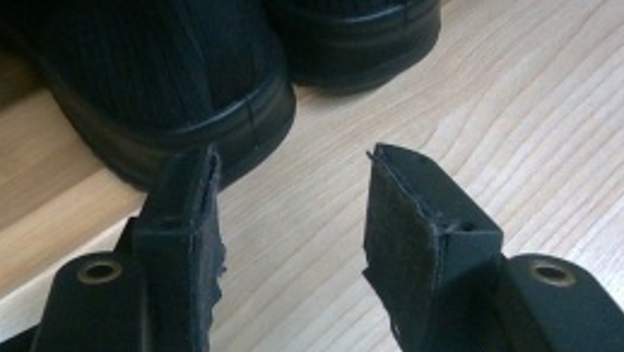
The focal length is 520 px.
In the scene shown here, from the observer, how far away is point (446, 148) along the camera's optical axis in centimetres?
24.7

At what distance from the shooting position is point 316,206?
0.23 m

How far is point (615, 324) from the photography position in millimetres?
67

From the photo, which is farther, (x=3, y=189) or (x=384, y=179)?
(x=3, y=189)

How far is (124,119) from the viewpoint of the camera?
0.560 ft

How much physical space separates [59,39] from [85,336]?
145 millimetres

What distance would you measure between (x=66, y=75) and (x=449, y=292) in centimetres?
15.5

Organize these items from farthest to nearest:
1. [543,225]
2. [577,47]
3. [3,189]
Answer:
1. [577,47]
2. [543,225]
3. [3,189]

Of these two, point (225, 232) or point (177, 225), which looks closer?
point (177, 225)

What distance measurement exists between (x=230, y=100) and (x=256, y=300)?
8.0 cm

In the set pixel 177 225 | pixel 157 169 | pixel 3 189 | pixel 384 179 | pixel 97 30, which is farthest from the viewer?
pixel 3 189

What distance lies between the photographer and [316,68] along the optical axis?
22.3cm

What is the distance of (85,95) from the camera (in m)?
0.17

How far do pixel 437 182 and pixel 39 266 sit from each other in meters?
0.17

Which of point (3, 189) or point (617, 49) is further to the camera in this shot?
point (617, 49)

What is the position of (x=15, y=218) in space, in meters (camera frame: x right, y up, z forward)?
(-0.121, -0.017, 0.200)

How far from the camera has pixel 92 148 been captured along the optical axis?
0.20m

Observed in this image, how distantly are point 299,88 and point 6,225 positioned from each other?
144 mm

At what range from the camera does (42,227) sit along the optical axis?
0.20 m

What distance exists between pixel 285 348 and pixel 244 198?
0.06 m

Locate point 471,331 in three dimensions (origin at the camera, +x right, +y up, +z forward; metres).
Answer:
(0.023, -0.023, 0.082)

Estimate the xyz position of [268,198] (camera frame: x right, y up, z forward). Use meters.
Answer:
(-0.019, -0.010, 0.225)

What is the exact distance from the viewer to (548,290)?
7.2 centimetres
